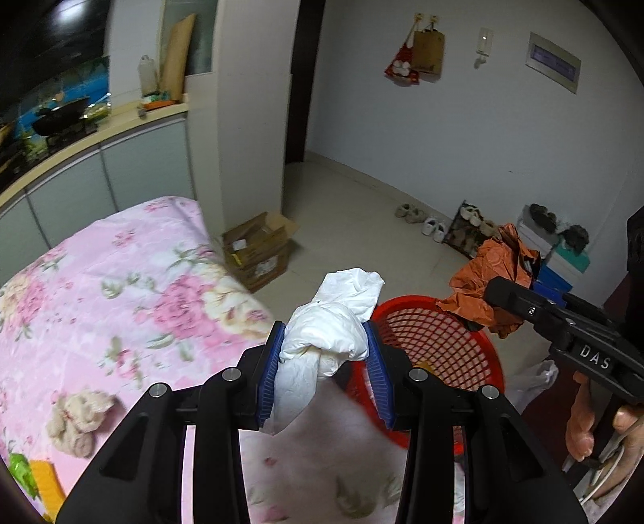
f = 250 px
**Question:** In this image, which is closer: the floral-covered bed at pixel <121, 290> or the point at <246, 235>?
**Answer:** The floral-covered bed at pixel <121, 290>

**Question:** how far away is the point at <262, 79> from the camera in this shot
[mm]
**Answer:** 673 millimeters

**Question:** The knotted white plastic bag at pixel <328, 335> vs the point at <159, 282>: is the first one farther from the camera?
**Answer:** No

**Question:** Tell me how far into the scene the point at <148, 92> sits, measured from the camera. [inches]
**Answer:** 32 inches

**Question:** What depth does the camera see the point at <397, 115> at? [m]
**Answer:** 1.54 meters

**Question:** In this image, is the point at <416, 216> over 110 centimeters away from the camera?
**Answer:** Yes

